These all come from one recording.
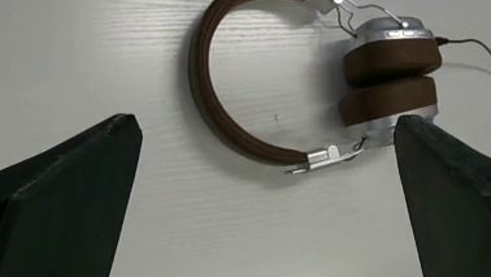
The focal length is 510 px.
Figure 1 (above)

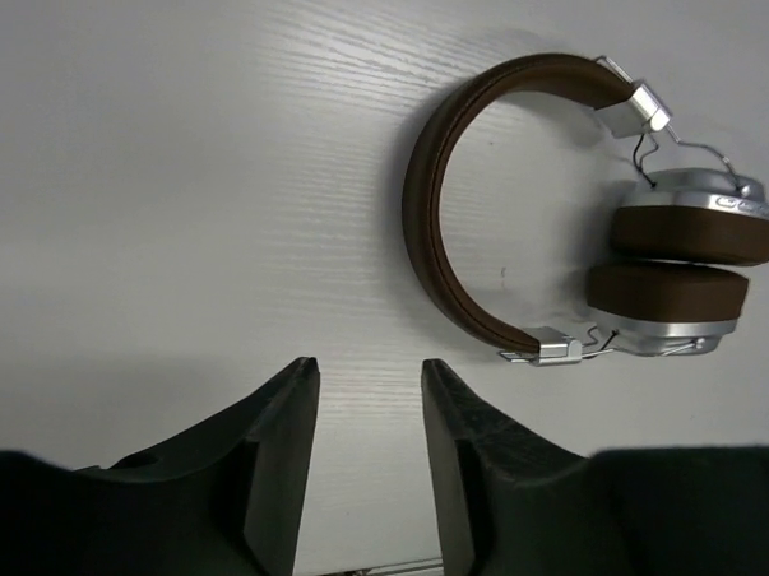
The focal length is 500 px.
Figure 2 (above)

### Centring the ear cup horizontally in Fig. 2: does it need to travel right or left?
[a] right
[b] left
[b] left

